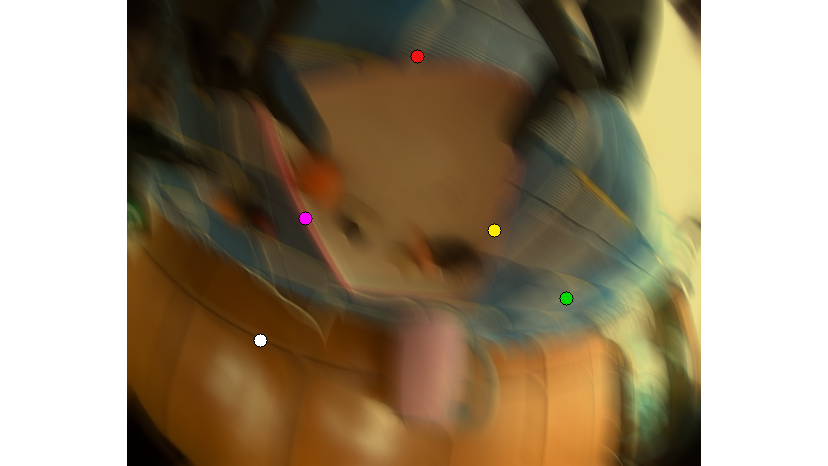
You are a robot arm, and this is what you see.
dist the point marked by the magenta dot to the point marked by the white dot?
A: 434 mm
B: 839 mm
A
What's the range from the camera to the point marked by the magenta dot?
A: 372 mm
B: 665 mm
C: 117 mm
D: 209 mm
D
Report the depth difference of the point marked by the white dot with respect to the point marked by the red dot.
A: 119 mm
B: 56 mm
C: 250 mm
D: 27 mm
C
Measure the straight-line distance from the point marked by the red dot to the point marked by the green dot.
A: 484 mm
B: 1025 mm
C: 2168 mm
A
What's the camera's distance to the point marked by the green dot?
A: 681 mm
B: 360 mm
B
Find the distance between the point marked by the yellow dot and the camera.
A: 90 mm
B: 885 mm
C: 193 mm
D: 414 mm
C
